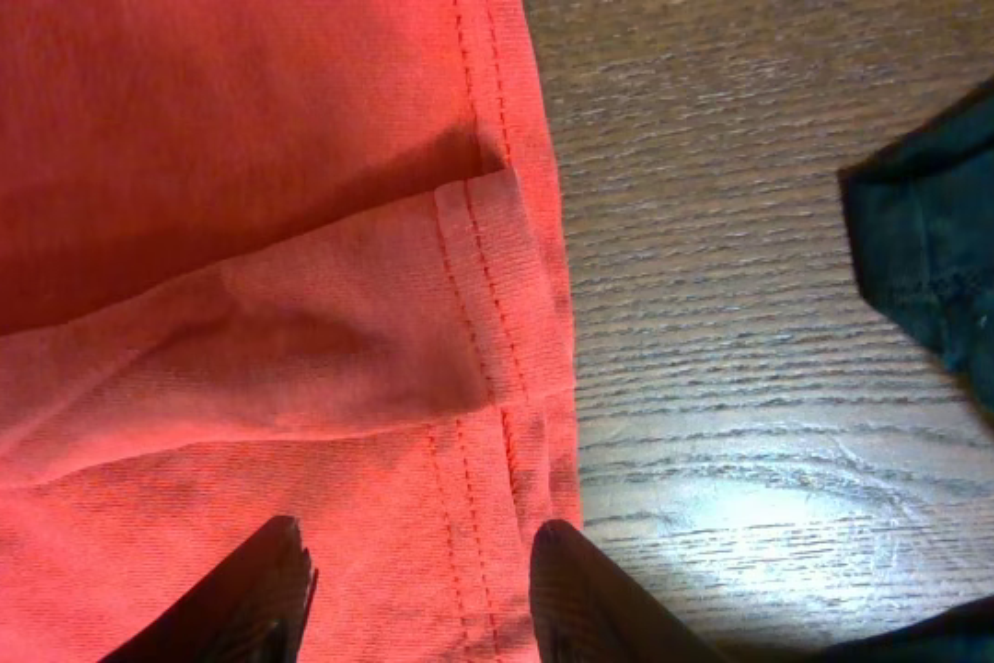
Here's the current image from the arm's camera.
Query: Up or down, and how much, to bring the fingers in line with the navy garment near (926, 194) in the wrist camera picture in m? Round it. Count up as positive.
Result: +0.05
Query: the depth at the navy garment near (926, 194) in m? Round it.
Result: 0.11
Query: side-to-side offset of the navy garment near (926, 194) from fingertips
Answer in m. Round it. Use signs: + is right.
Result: +0.09
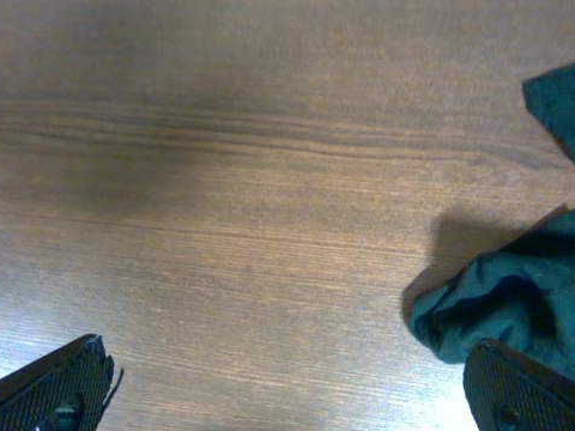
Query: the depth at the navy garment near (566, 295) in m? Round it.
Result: 0.22
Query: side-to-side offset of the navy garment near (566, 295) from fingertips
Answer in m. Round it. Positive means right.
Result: +0.16
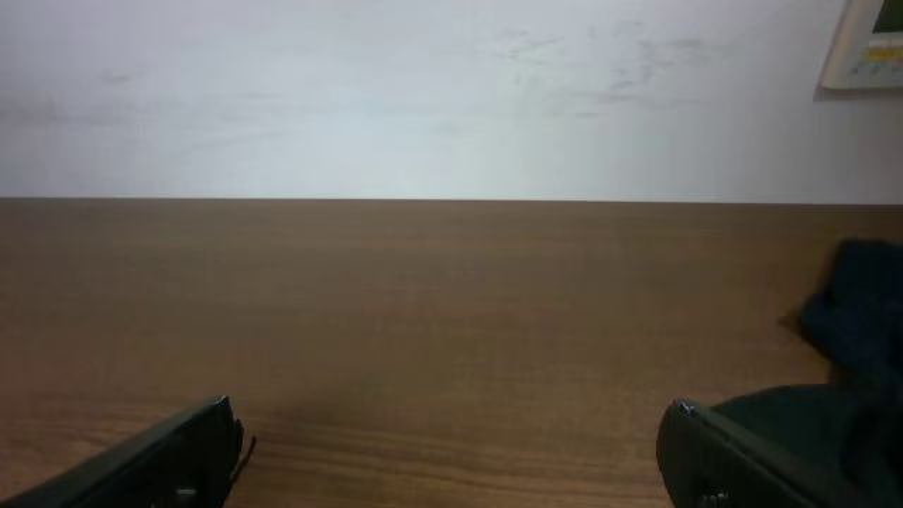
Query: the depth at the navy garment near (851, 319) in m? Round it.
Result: 0.34
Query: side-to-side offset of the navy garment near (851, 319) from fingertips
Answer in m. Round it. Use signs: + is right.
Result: +0.31
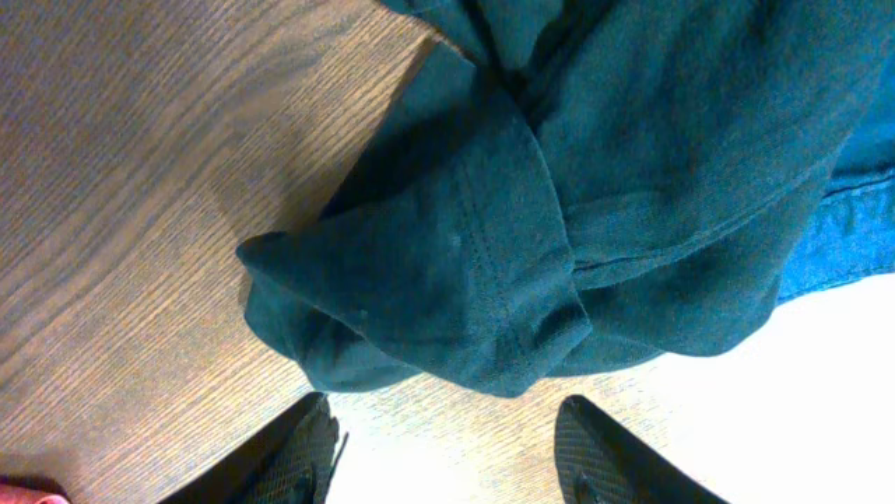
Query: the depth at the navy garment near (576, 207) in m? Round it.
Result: 0.13
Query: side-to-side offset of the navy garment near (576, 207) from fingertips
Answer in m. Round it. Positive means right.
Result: +0.04
